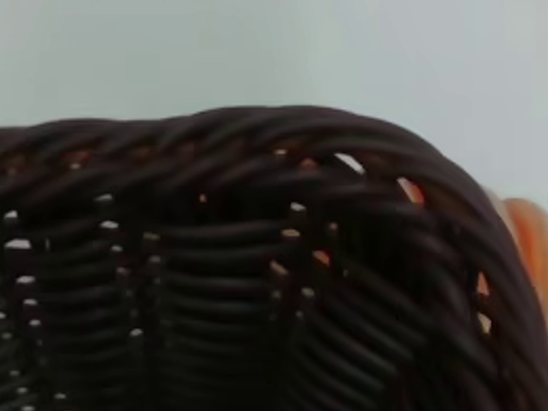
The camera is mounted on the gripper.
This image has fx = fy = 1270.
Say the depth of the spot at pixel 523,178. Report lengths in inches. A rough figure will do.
Approximately 19 inches.
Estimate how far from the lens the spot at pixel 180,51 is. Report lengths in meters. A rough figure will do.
Approximately 0.45 meters.
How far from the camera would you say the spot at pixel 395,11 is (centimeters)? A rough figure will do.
Approximately 49 centimeters.
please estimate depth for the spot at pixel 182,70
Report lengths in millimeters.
Approximately 448 millimeters.
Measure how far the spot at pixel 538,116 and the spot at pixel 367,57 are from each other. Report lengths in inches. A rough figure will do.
Approximately 3 inches.
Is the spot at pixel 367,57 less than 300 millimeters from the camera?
No.
